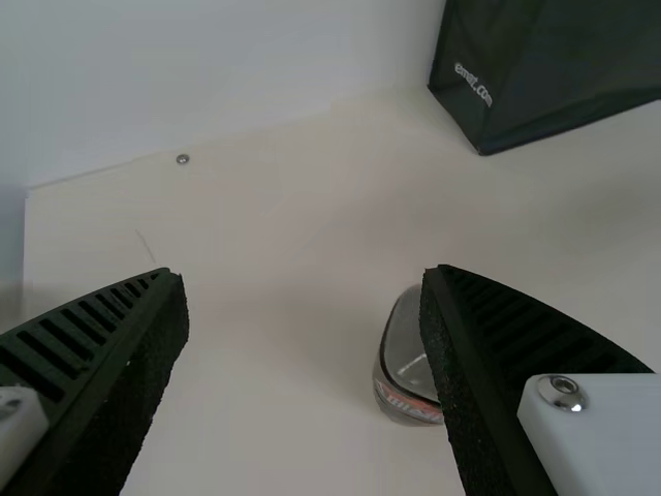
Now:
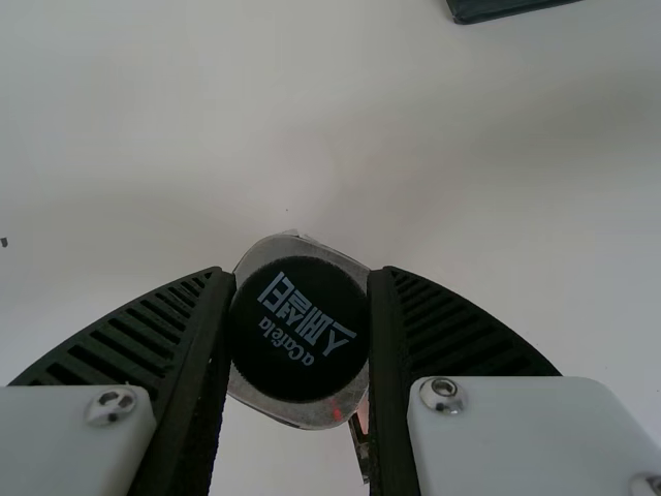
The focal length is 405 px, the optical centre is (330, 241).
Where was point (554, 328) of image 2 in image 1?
hidden
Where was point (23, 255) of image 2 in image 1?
[190, 345]
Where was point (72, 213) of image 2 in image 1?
[225, 311]
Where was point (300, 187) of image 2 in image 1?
[391, 277]
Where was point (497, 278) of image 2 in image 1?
hidden
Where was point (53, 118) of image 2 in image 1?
[207, 246]
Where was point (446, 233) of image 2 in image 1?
hidden
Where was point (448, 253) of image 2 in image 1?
hidden
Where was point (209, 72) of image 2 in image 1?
[313, 205]
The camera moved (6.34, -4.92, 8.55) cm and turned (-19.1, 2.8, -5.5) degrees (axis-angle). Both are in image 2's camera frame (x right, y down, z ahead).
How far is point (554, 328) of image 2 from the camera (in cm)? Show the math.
In image 1: hidden, so can't triangulate
Depth ~ 27.8 cm
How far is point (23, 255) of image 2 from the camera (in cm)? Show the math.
In image 1: (190, 345)
Lens distortion: small
Corrected for the turn = (190, 345) rotated by (19.1, -2.8, 5.5) degrees = (168, 194)
Shift in x = 168 - 23 = 145 px
Pixels from centre = 168 - 330 = -162 px
Depth = (focal length * move right - pixels from centre * move ahead) / shift = (405 * 6.34 - (-162) * 8.55) / 145 = (2567.7 - (-1385.1)) / 145 = 3952.8 / 145 = 27.3 cm
